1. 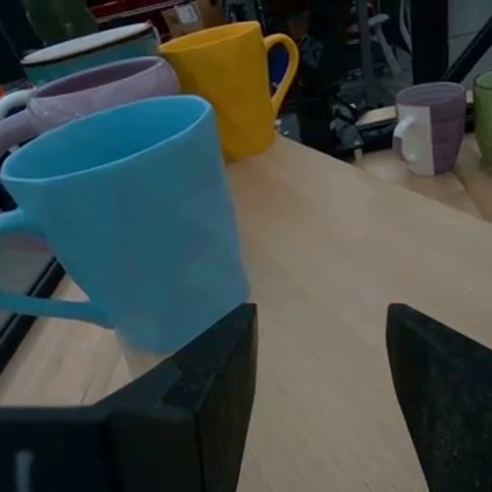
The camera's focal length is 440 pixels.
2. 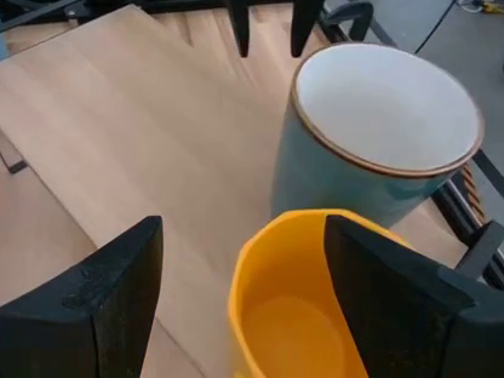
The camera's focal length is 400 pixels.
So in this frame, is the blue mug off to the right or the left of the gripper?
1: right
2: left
1: right

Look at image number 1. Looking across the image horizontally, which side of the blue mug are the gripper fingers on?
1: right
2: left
1: right

